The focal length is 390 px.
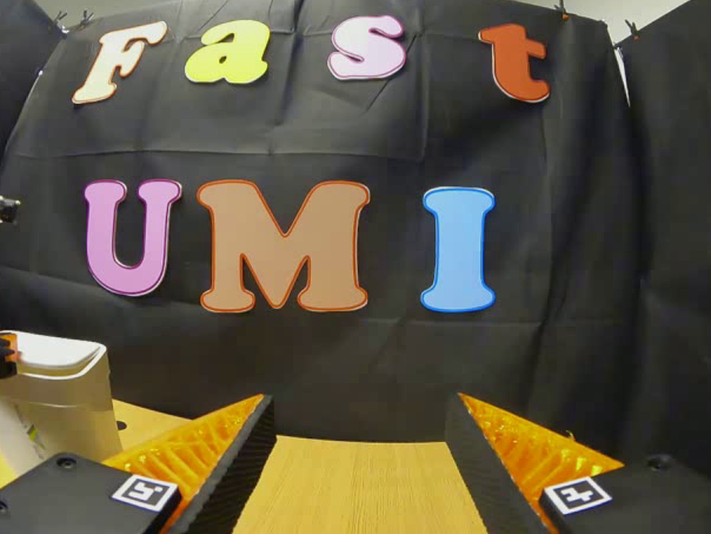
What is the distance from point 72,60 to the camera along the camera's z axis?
0.847 metres

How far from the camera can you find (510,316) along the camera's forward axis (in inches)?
29.86

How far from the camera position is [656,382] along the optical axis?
0.673m

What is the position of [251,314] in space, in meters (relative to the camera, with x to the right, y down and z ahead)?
(-0.210, 0.108, 0.761)

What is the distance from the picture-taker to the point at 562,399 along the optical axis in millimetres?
757

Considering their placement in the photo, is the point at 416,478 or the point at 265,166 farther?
the point at 265,166

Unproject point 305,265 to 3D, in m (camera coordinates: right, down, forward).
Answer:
(-0.098, -0.004, 0.758)

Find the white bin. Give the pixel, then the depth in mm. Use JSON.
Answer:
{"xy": [54, 404], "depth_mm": 308}

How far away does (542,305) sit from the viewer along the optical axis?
0.754 meters

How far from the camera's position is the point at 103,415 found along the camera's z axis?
38.9 cm

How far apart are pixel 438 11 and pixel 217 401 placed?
4.067 feet

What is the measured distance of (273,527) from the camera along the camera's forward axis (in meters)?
0.441

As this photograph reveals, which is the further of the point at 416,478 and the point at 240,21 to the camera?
the point at 240,21

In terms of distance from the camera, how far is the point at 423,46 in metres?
0.791

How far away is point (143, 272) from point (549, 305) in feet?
2.898

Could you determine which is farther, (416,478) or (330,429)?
(330,429)

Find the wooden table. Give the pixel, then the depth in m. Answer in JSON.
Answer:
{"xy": [344, 505], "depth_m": 0.525}

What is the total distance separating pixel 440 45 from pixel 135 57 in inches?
33.39

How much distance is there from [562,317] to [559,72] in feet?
2.312
